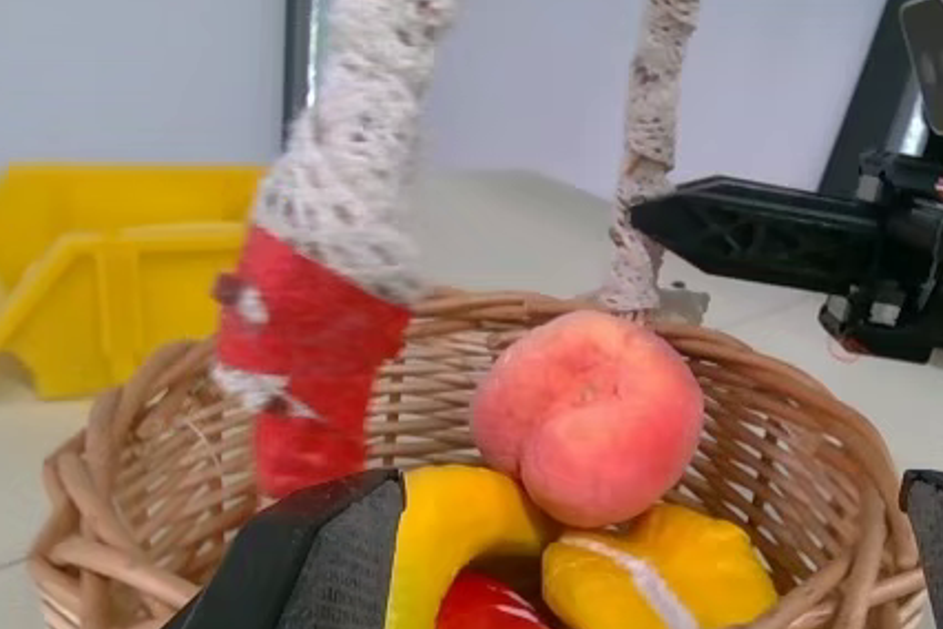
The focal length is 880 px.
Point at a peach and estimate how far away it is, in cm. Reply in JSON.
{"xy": [587, 413], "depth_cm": 23.6}
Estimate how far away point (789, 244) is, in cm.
25.4
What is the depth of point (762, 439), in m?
0.265
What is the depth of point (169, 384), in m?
0.236
